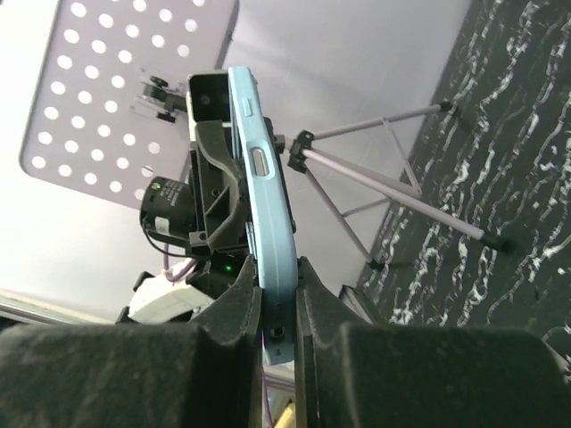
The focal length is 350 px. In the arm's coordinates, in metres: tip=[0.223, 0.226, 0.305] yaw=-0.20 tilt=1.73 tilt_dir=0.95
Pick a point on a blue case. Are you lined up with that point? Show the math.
Blue case: at (270, 234)
Where the gripper would land if lowered vertically: right of the image
Gap right in the image ≈ 0.025 m, ignoring height (the point only appears left of the landing spot because of the viewpoint)
Gap up in the image ≈ -0.028 m
Image right, in the arm's axes = (cos(yaw), sin(yaw)) = (cos(-0.20), sin(-0.20)) = (0.980, -0.199)
Image up, in the arm's axes = (-sin(yaw), cos(yaw)) = (0.199, 0.980)
Move = gap right * image right + gap up * image up = 0.025 * (0.980, -0.199) + (-0.028) * (0.199, 0.980) = (0.019, -0.032) m
New position = tip + move = (0.223, 0.226) + (0.019, -0.032) = (0.242, 0.194) m
Length of the move = sqrt(0.019^2 + (-0.032)^2) = 0.037 m
Lined up (within 0.02 m)? 0.037 >= 0.02, so no
